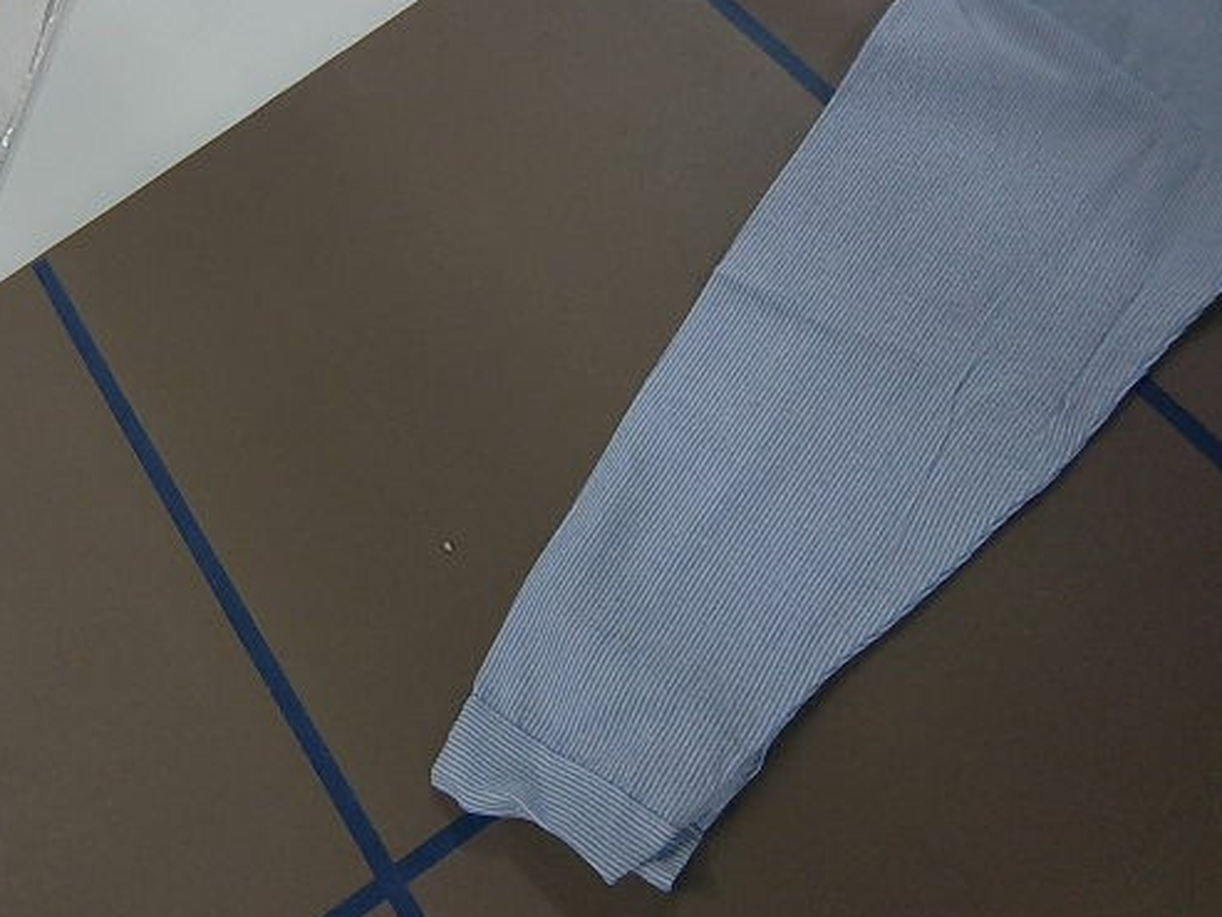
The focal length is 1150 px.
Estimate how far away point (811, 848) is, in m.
0.47
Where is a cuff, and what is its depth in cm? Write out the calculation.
Position in the image: (586, 799)
Edges: (447, 738), (674, 875)
Apparent size = √((674 - 447)² + (875 - 738)²) = 265 px
True size ≈ 11.1 cm
Distance from the camera = focal length × true size / apparent size = 1150 × 11.1 / 265 = 48.2 cm
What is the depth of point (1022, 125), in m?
0.58
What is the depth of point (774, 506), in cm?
53.1
